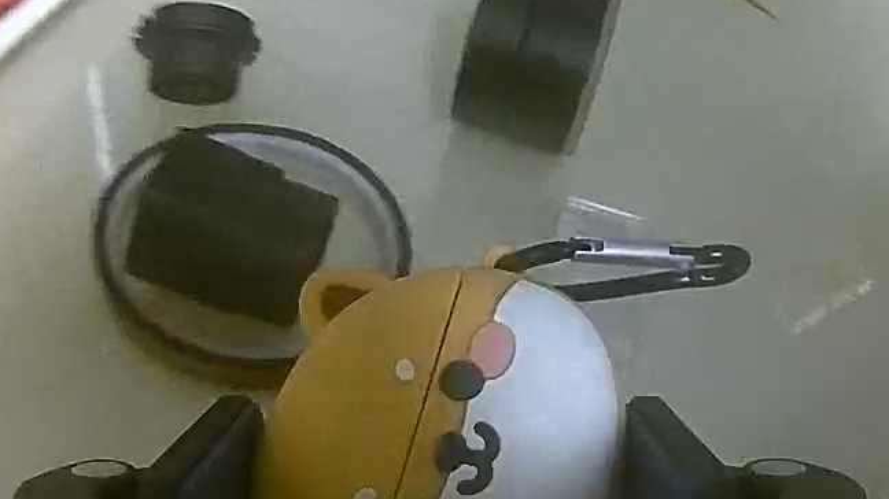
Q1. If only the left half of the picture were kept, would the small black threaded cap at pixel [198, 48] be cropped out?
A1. No

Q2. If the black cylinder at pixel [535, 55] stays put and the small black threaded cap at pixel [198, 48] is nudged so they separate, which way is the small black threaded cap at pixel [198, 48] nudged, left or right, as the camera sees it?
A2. Left

